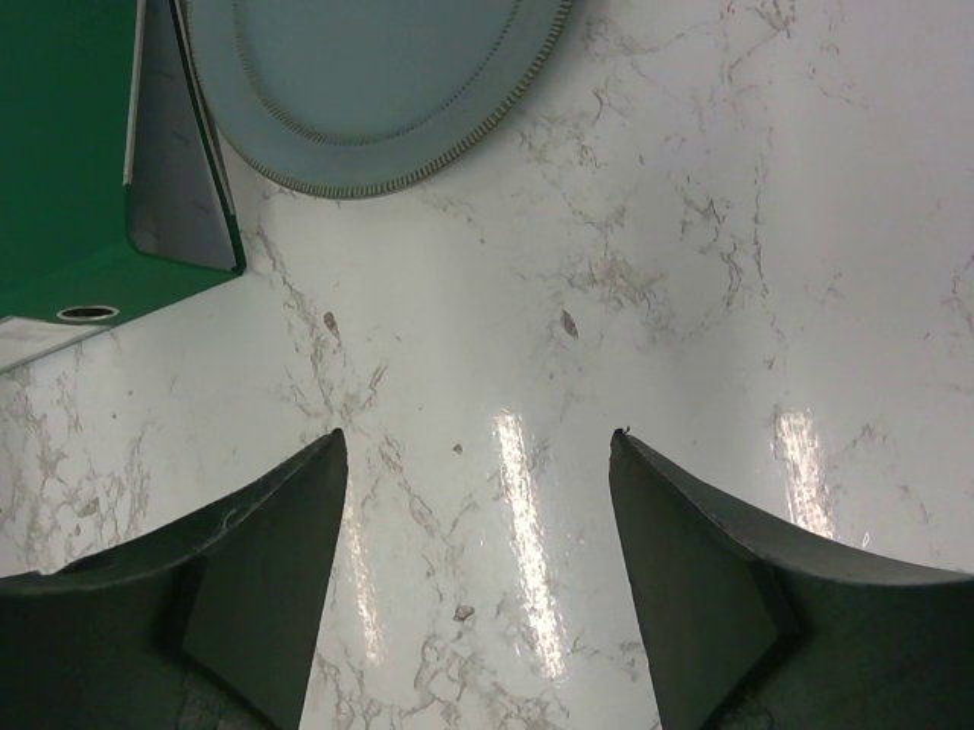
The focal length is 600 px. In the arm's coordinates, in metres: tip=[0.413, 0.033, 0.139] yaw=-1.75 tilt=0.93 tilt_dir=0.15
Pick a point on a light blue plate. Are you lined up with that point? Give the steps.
Light blue plate: pixel (346, 98)
Where the gripper would land, going straight down: (589, 412)
Offset right in the image ≈ -0.115 m
Offset up in the image ≈ 0.152 m
Image right, in the arm's axes = (cos(yaw), sin(yaw)) = (cos(-1.75), sin(-1.75)) = (-0.178, -0.984)
Image up, in the arm's axes = (-sin(yaw), cos(yaw)) = (0.984, -0.178)
Move = offset right * image right + offset up * image up = -0.115 * (-0.178, -0.984) + 0.152 * (0.984, -0.178) = (0.170, 0.086) m
Goal = tip + move = (0.413, 0.033) + (0.170, 0.086) = (0.583, 0.119) m
Length of the move = sqrt(0.170^2 + 0.086^2) = 0.191 m
Lined up (within 0.02 m)? 0.191 >= 0.02, so no
